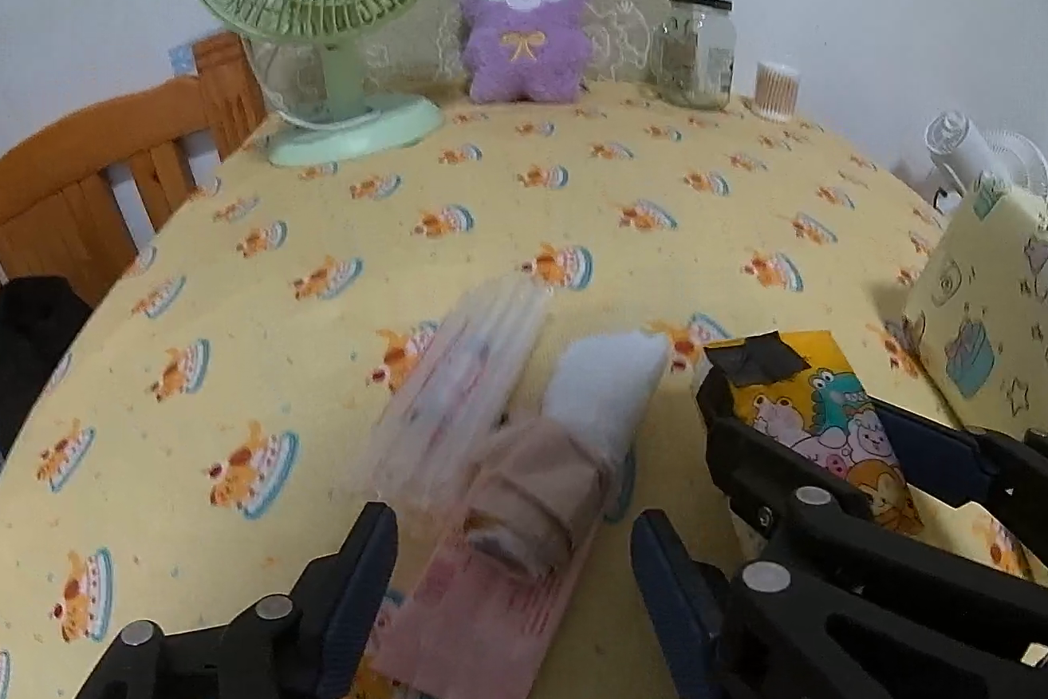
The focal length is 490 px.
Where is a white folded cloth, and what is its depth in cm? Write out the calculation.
Position in the image: (609, 388)
Opposite edges: (555, 365), (647, 406)
Apparent span = sqrt((647 - 555)^2 + (406 - 365)^2) = 101 px
Real span ≈ 3.2 cm
Depth = focal length * real span / apparent span = 490 * 3.2 / 101 = 15.5 cm
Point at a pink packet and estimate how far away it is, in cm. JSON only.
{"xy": [490, 635], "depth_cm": 11.2}
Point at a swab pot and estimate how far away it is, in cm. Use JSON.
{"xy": [777, 88], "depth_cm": 43.3}
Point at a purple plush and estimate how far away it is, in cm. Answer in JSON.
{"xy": [525, 29], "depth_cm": 40.0}
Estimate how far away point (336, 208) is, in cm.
29.3
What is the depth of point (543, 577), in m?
0.112
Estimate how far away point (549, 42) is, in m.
0.409
